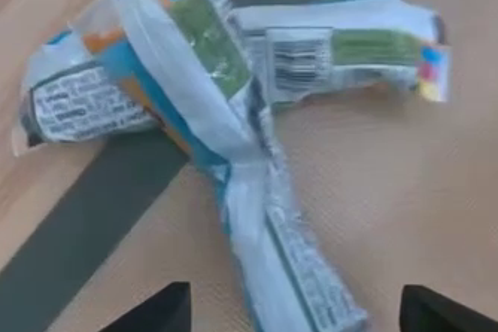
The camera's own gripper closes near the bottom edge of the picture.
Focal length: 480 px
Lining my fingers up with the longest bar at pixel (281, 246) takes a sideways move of 0.002 m left.
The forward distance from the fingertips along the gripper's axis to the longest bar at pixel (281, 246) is 0.031 m.
